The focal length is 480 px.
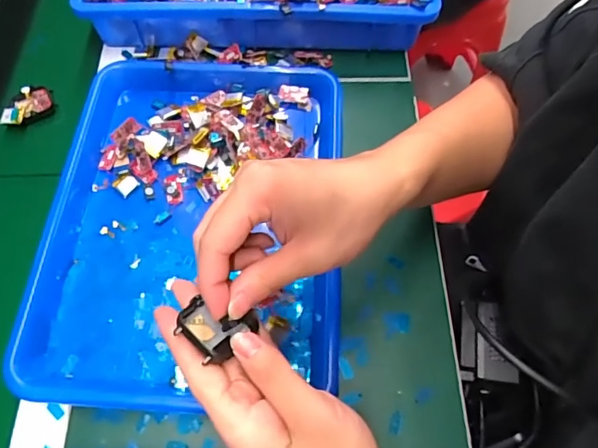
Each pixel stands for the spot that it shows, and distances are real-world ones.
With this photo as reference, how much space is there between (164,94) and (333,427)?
0.386 metres

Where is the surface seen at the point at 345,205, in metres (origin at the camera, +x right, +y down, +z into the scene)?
(0.025, -0.010, 0.260)

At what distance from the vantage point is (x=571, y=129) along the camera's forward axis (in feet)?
1.063

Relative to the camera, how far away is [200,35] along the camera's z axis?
1.688 feet

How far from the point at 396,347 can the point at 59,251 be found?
11.76 inches

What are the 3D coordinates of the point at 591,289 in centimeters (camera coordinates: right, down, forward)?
(19.4, 4.4, 32.7)

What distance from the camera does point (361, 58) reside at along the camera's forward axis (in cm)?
52.1

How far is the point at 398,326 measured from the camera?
0.395 meters

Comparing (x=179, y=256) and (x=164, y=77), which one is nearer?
(x=179, y=256)

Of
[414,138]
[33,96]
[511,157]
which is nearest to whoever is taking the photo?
[414,138]

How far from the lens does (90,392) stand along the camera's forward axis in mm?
339

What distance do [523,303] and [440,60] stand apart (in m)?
1.127

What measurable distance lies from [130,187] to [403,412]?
304 mm

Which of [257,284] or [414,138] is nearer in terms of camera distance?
[257,284]

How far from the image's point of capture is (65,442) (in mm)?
348

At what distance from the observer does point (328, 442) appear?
9.11 inches

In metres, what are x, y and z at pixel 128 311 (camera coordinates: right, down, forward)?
(-0.140, 0.072, 0.384)

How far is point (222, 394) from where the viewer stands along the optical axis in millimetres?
242

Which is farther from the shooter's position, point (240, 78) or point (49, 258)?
point (240, 78)

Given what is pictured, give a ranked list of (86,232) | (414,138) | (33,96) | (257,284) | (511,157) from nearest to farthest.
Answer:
(257,284)
(414,138)
(511,157)
(86,232)
(33,96)

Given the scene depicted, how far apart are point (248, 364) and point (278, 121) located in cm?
27.1

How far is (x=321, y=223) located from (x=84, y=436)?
0.256 metres

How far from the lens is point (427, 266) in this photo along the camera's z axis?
0.409 metres
